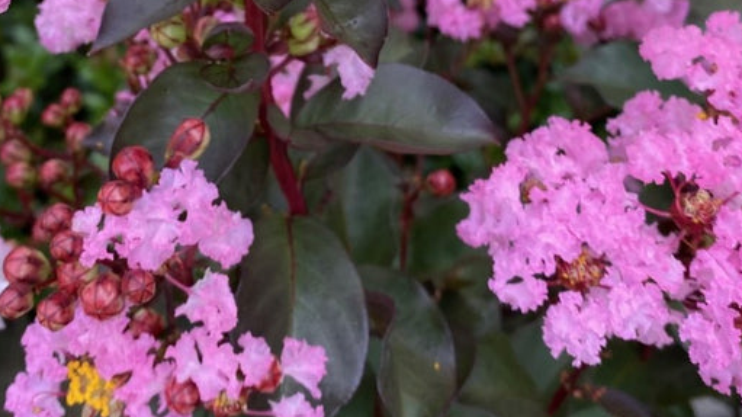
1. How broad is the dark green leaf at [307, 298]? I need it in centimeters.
3.0 centimeters
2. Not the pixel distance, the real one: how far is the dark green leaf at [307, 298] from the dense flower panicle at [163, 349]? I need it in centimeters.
3.7 centimeters
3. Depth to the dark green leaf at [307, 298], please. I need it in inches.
15.2 inches
